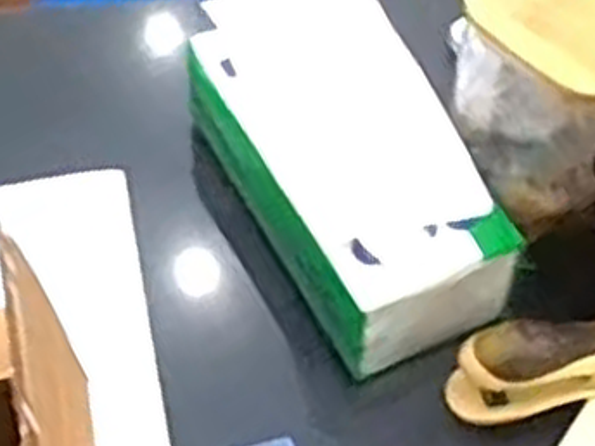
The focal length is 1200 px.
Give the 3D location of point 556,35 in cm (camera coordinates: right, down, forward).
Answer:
(13.1, -9.5, 60.6)

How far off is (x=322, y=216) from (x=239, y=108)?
9.1cm

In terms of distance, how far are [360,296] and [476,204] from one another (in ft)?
0.273

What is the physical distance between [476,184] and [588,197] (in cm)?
6.8

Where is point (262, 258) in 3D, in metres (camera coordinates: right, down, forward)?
(-0.020, 0.021, 0.699)

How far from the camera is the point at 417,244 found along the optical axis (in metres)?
0.618

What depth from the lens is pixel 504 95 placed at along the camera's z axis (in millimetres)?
634

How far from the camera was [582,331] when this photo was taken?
0.624 meters

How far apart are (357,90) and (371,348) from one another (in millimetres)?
153

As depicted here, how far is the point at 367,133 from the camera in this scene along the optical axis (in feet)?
2.174

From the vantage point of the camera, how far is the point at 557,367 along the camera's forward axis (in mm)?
624

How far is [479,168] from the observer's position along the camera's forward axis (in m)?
0.667

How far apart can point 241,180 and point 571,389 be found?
0.221 meters

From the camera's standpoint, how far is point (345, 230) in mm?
619

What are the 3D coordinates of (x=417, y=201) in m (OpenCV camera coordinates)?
(0.063, -0.011, 0.632)

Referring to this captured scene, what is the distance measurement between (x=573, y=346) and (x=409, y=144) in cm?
14.1

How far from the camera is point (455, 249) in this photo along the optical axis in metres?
0.616

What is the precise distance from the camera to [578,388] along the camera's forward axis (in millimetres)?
647
